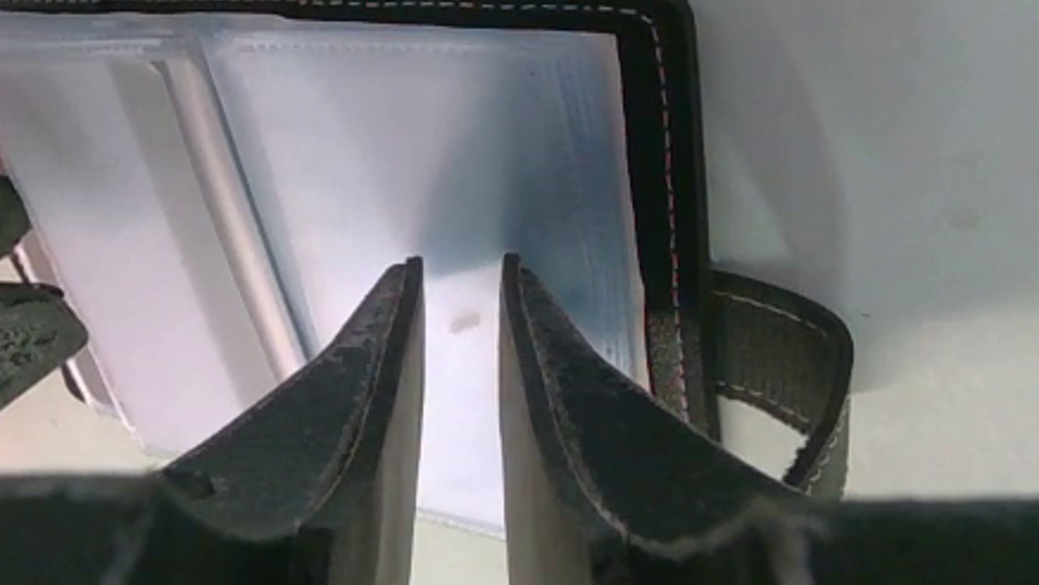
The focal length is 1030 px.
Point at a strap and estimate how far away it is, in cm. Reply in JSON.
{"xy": [778, 341], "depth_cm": 13.7}
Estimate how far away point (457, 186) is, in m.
0.150
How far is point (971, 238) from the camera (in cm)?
12.1
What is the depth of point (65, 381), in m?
0.253
